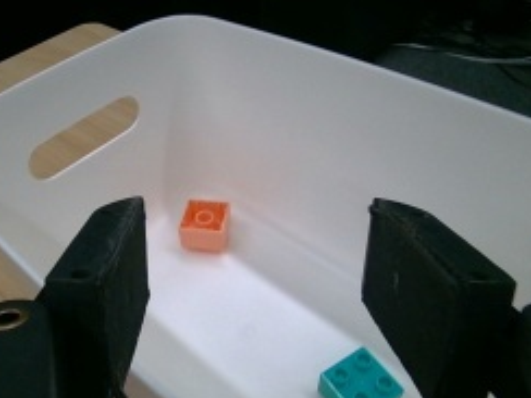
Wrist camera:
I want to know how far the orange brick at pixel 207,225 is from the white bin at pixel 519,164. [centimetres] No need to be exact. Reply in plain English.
In the real scene, the orange brick at pixel 207,225 and the white bin at pixel 519,164 are separated by 19 centimetres, point to point.

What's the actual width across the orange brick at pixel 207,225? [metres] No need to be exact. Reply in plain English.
From the image, the width of the orange brick at pixel 207,225 is estimated at 0.03 metres.

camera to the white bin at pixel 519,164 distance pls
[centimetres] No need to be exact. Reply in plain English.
The camera sees the white bin at pixel 519,164 at a depth of 21 centimetres.

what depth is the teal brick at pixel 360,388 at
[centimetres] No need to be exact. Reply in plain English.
The camera sees the teal brick at pixel 360,388 at a depth of 25 centimetres.

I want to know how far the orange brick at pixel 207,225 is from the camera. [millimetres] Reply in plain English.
The camera is separated from the orange brick at pixel 207,225 by 333 millimetres.

